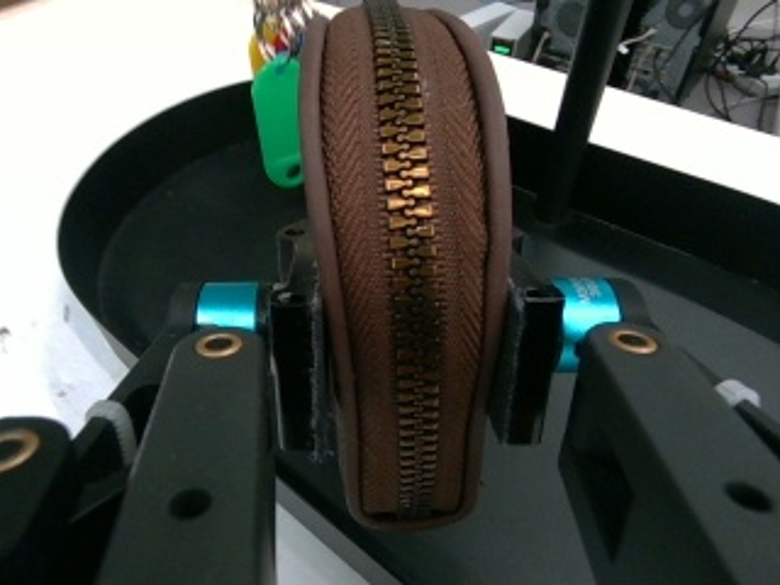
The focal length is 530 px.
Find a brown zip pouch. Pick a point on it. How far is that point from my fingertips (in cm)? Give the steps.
Where the fingertips would meet: pixel (394, 332), depth: about 11.2 cm
Brown zip pouch: pixel (400, 108), depth: about 7.7 cm
Forward = object depth - fingertip depth = 7.7 - 11.2 = -3.5 cm
Right of the fingertips: about -0.2 cm
Down from the fingertips: about -3.5 cm
Distance = sqrt(forward^2 + right^2 + down^2) = sqrt((-3.5)^2 + (-0.2)^2 + (-3.5)^2) = 5.0 cm
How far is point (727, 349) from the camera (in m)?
0.160
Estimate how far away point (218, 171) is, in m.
0.235
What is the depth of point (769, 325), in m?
0.163
